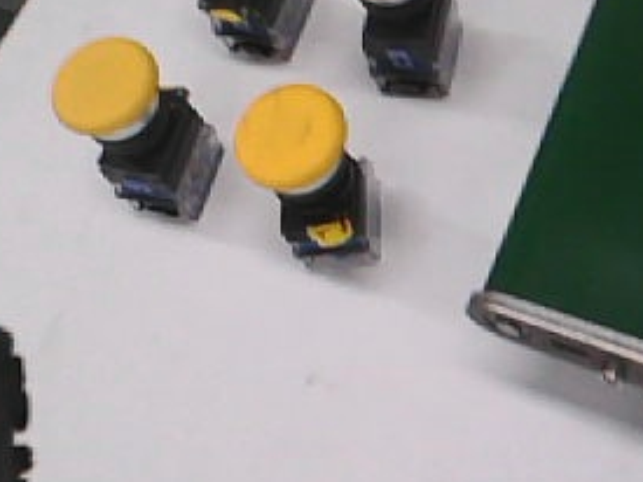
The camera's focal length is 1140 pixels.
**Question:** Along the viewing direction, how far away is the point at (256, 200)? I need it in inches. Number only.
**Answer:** 17.9

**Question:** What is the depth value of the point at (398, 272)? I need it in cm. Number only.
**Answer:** 42.5

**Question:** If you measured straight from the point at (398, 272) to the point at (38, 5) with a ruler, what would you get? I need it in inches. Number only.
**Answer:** 8.7

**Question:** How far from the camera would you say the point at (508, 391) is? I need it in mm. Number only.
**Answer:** 397

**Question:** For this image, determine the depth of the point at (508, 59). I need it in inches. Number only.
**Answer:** 17.6

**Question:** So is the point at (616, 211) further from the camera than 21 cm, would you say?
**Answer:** Yep.

